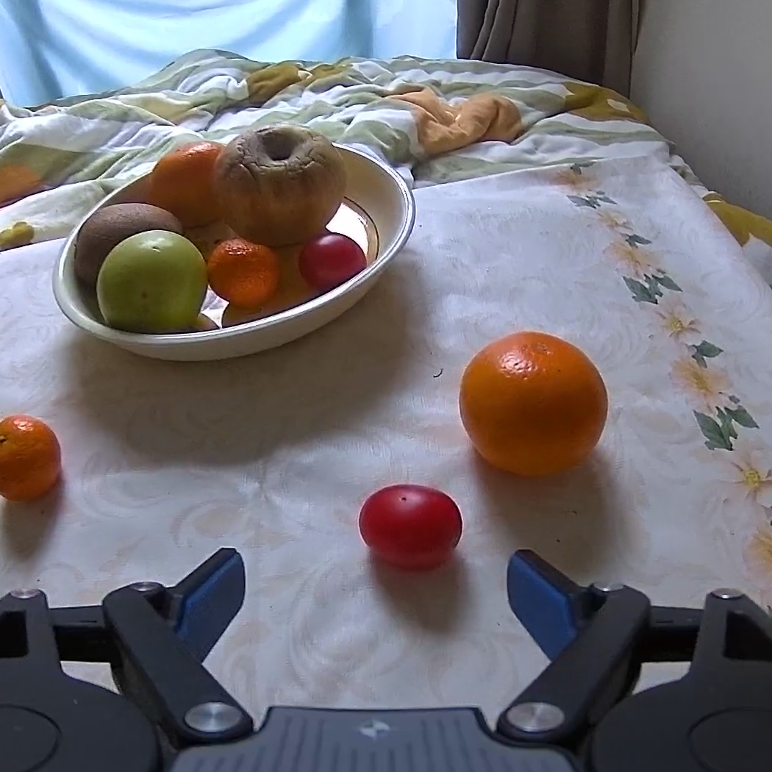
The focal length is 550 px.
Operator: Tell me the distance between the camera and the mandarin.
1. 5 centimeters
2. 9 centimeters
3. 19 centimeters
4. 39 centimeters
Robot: 3.
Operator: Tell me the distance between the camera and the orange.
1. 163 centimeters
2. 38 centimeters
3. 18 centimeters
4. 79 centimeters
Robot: 3.
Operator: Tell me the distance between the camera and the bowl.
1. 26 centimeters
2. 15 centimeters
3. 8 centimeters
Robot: 1.
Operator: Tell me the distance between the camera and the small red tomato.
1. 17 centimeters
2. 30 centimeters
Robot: 1.
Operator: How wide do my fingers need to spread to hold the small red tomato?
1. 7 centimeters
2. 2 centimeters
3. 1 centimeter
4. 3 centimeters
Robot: 4.
